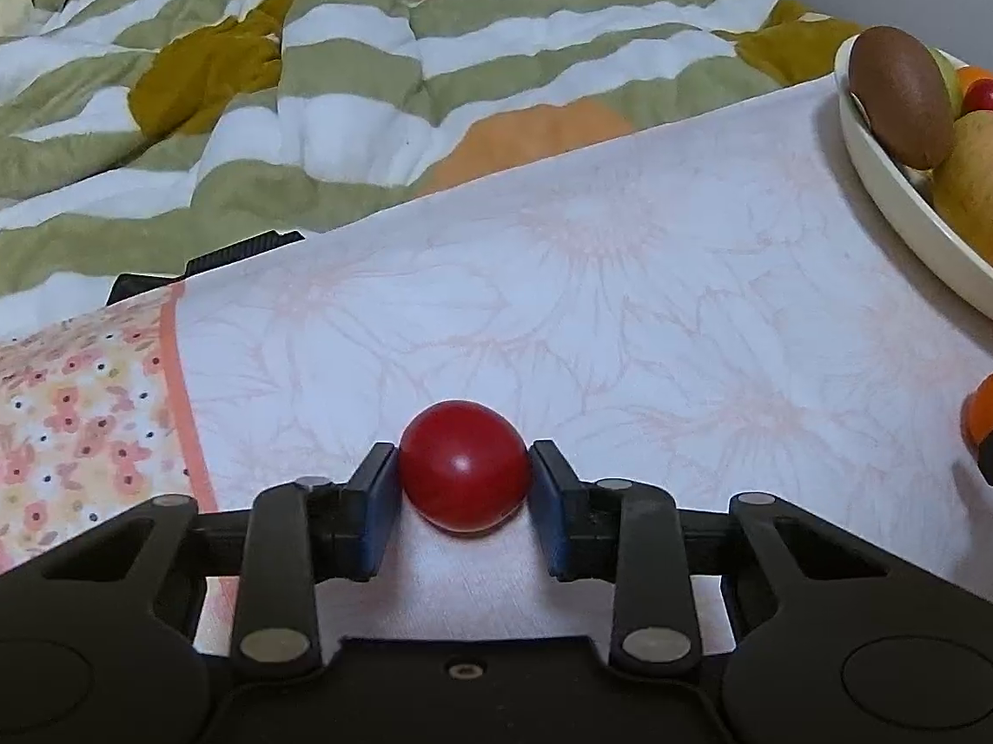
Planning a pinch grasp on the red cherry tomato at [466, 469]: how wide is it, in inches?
Around 1.3 inches across.

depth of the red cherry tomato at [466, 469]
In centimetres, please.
The red cherry tomato at [466, 469] sits about 14.7 centimetres away.

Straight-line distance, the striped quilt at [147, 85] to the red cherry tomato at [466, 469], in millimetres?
Looks like 526 millimetres.

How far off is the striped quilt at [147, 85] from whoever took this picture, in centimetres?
51.2 centimetres from the camera.

